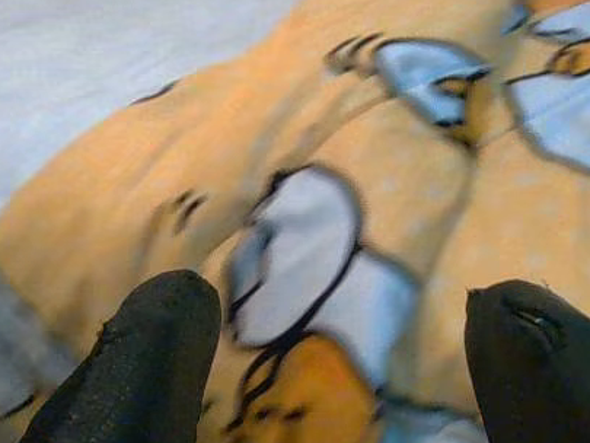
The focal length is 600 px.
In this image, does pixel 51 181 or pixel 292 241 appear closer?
pixel 292 241

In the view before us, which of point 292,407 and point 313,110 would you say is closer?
point 292,407

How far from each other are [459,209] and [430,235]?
0.03 m

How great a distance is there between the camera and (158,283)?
0.10 meters

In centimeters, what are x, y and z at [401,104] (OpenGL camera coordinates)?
(6.6, 7.3, -37.3)

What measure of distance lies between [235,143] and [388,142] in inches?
3.96

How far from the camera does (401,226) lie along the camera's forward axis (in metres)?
0.33

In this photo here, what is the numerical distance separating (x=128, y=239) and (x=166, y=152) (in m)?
0.07

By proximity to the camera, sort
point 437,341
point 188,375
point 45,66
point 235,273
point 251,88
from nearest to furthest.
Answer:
point 188,375, point 437,341, point 235,273, point 251,88, point 45,66

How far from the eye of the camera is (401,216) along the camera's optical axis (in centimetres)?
32.9

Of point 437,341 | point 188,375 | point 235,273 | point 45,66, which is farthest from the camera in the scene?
point 45,66

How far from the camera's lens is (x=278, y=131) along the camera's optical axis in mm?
383

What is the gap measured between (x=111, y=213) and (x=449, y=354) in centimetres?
24.3

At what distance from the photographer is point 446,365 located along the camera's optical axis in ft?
1.00

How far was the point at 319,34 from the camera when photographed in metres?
0.44

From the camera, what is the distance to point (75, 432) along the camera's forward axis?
0.197ft

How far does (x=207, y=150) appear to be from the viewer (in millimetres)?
400

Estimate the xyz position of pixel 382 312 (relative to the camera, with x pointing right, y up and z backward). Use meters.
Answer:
(0.045, -0.047, -0.303)

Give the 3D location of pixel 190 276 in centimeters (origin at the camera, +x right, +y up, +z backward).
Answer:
(-1.8, -0.9, -10.1)

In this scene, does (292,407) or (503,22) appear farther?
(503,22)

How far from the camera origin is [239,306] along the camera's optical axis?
1.181 ft

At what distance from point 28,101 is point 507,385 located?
588 mm
